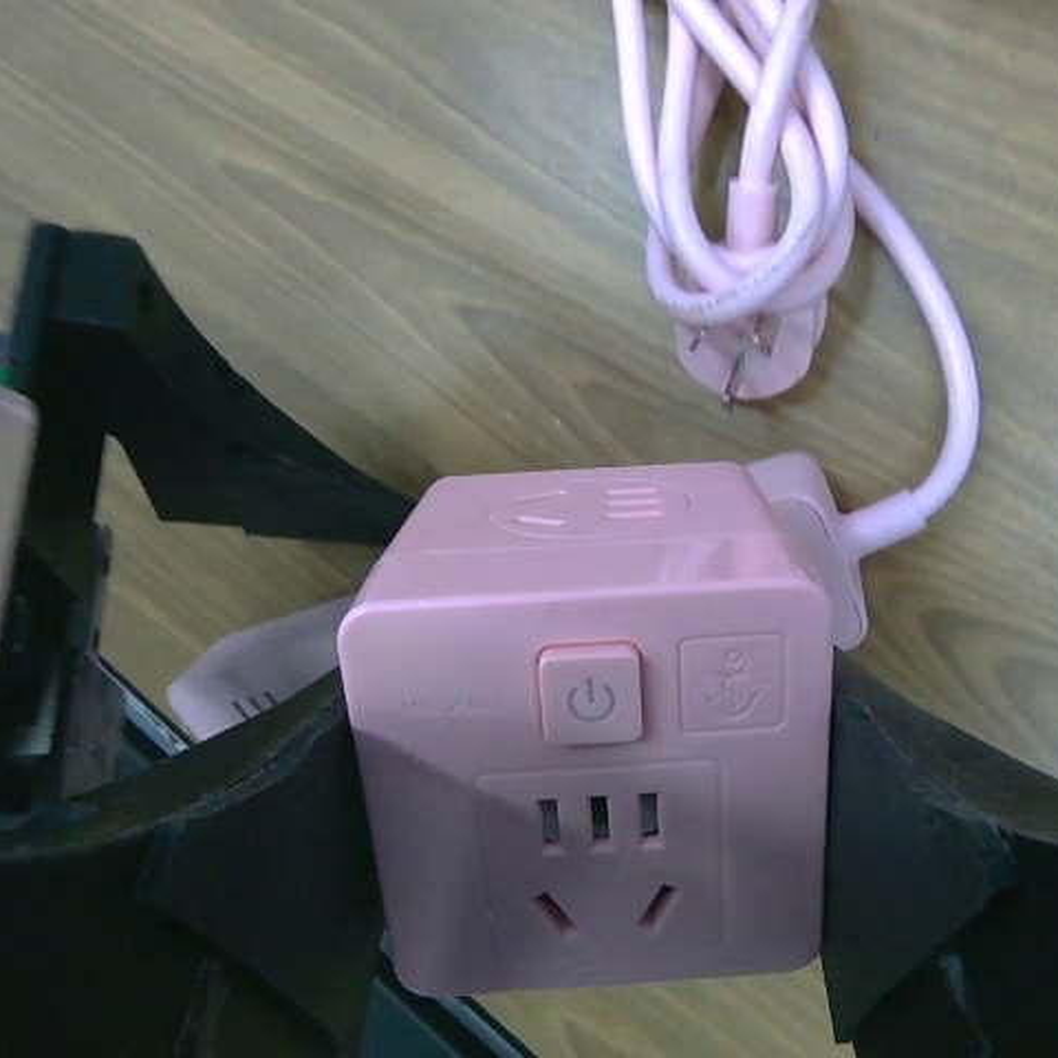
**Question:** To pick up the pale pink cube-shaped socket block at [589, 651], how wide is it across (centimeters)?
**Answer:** In reality, the pale pink cube-shaped socket block at [589, 651] is 5.7 centimeters wide.

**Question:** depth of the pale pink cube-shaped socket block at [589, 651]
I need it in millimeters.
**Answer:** Measured from the camera, the pale pink cube-shaped socket block at [589, 651] is 102 millimeters away.

